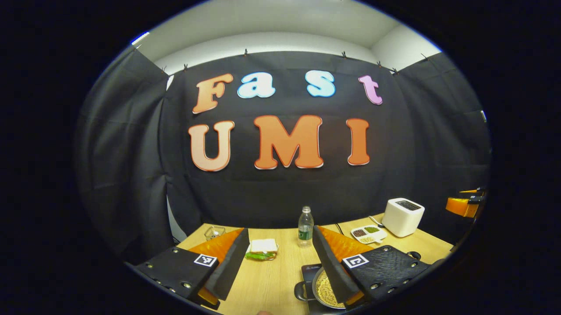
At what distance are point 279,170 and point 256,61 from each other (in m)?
0.826

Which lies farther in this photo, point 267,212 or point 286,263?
point 267,212

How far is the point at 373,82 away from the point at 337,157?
2.092ft

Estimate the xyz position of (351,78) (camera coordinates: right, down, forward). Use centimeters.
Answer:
(44.3, -57.6, 65.4)

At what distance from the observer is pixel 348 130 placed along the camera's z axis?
2.262ft

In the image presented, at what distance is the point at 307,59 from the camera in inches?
27.87

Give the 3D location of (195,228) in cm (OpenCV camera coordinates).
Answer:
(-64.5, 59.5, 79.1)

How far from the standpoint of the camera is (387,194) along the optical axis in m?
0.682

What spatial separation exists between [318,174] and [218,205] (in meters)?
0.655

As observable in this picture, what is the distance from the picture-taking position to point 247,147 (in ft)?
2.472

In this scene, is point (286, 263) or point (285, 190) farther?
point (285, 190)

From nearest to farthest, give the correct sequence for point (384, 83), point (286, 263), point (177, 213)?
point (286, 263)
point (384, 83)
point (177, 213)

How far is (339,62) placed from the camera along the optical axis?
671mm

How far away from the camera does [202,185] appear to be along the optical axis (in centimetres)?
78.7

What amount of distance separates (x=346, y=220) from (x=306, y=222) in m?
0.403

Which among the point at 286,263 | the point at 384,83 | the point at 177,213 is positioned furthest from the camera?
the point at 177,213

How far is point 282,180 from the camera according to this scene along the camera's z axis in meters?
0.755

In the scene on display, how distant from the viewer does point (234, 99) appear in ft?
2.408

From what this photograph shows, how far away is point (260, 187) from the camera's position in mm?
764

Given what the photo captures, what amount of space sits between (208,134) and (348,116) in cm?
82.7

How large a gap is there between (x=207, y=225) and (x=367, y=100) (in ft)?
4.165

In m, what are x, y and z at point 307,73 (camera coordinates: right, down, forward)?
(0.165, -0.606, 0.707)
